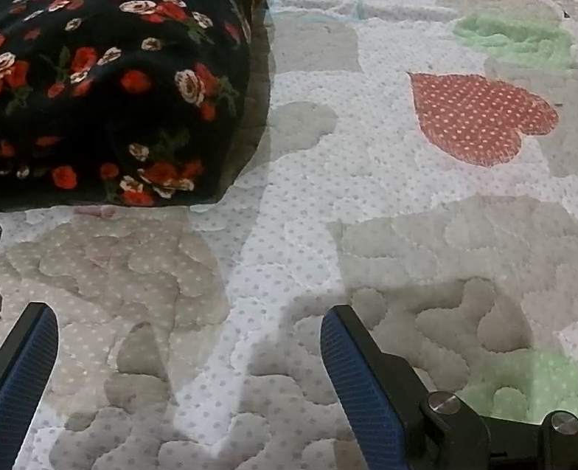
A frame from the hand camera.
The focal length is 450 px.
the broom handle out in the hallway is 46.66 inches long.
<question>Who is nearer to the camera, the point at (x=63, y=85) or the point at (x=558, y=189)?</question>
<answer>the point at (x=63, y=85)</answer>
<question>Give me the depth of the folded black floral garment @ (x=85, y=80).</question>
<answer>16.0cm</answer>
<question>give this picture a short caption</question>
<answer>gripper over a patchwork-style quilt</answer>
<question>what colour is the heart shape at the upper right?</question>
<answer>red with pale dots</answer>
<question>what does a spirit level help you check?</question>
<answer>whether a surface is level or plumb</answer>
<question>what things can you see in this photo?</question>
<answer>there's a black floral fabric item on a quilted, patterned cover, with dark gripper fingers at the bottom.</answer>
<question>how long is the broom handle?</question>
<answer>the broom handle is 46.66 inches long.</answer>
